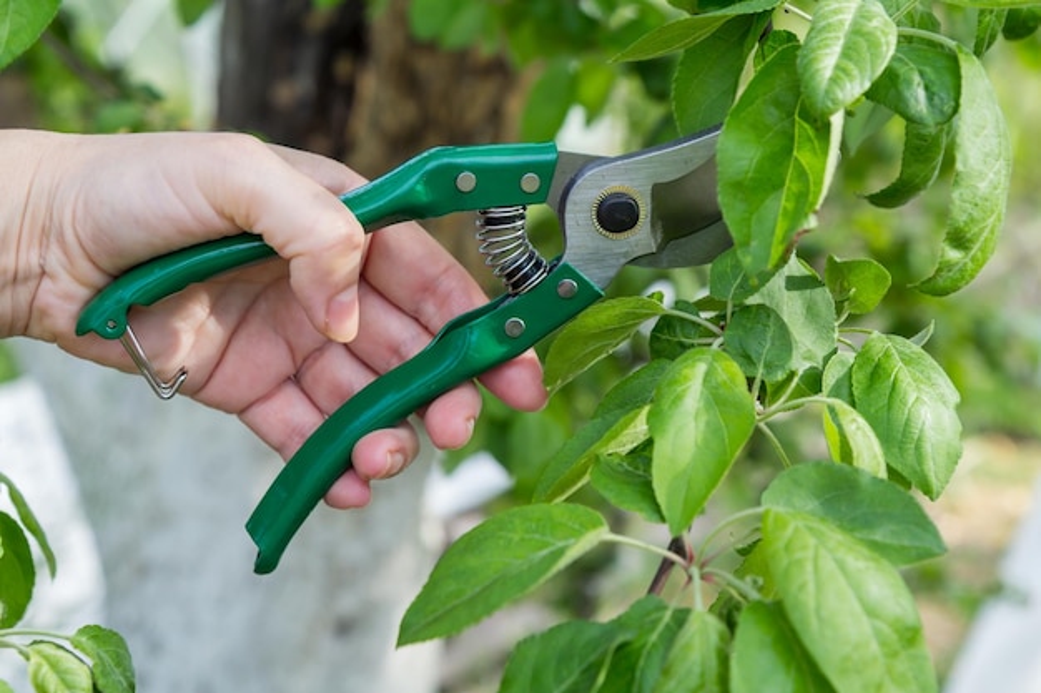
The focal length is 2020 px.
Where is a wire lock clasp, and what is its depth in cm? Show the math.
Location: (150, 369)
Endpoints: (122, 334), (177, 393)
Apparent span = √((177 - 122)² + (393 - 334)²) = 81 px
Physical span ≈ 2.6 cm
Depth = focal length × physical span / apparent span = 2020 × 2.6 / 81 = 64.8 cm
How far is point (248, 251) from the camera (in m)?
0.621
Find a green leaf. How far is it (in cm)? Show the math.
Location: (973, 183)
Endpoints: (957, 289), (980, 63)
Apparent span = √((980 - 957)² + (289 - 63)²) = 227 px
Physical span ≈ 5.8 cm
Depth = focal length × physical span / apparent span = 2020 × 5.8 / 227 = 51.6 cm
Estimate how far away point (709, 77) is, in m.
0.586
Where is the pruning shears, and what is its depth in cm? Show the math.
Location: (486, 334)
Endpoints: (162, 394), (710, 165)
Apparent span = √((710 - 162)² + (394 - 165)²) = 594 px
Physical span ≈ 18.2 cm
Depth = focal length × physical span / apparent span = 2020 × 18.2 / 594 = 61.9 cm
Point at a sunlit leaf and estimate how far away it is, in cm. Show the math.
Location: (770, 165)
Endpoints: (759, 275), (784, 47)
Apparent span = √((784 - 759)² + (275 - 47)²) = 229 px
Physical span ≈ 5.7 cm
Depth = focal length × physical span / apparent span = 2020 × 5.7 / 229 = 50.3 cm
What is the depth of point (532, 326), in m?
0.624
